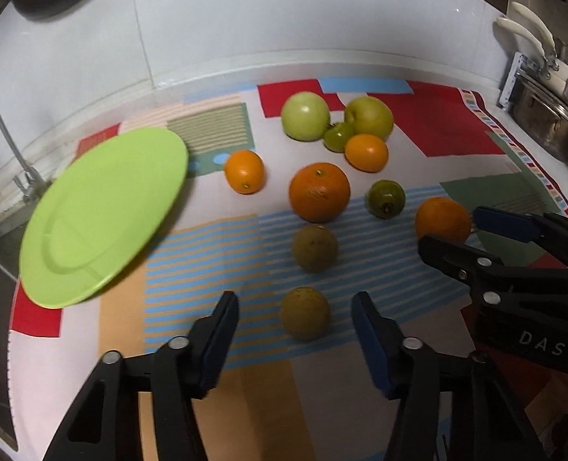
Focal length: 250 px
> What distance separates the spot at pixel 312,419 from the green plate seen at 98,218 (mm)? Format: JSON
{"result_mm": 230}
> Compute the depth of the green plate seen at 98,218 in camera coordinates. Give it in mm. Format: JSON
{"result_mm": 179}
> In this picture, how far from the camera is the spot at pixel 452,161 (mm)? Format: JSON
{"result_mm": 214}
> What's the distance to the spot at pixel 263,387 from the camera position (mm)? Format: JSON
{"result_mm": 108}
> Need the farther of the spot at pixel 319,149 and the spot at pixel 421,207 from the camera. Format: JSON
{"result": "spot at pixel 319,149"}
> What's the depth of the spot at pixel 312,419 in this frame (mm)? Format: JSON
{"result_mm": 96}
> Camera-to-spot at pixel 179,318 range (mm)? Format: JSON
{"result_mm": 131}
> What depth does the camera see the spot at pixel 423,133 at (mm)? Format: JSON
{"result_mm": 243}
